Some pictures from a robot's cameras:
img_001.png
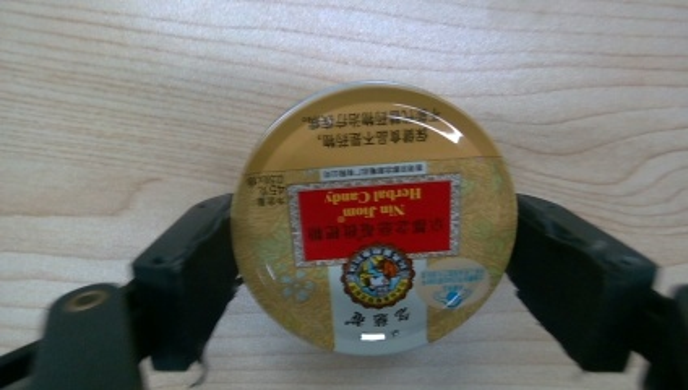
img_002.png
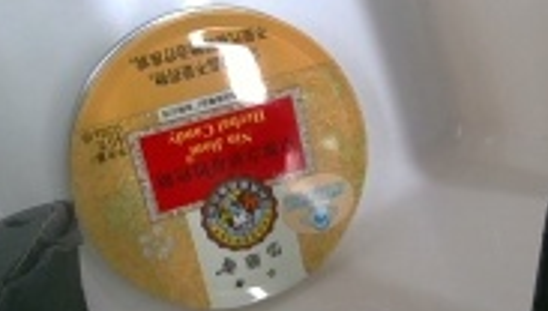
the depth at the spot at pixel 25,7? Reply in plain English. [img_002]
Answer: Depth: 15.4 cm.
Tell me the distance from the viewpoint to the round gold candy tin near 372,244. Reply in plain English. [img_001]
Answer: Maybe 7.5 cm.
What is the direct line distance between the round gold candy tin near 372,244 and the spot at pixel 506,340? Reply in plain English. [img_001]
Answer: About 7.9 cm, straight-line.
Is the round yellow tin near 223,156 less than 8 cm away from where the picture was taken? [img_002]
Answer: no
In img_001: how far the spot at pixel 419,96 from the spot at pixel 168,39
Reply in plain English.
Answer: The distance is about 7.1 cm.
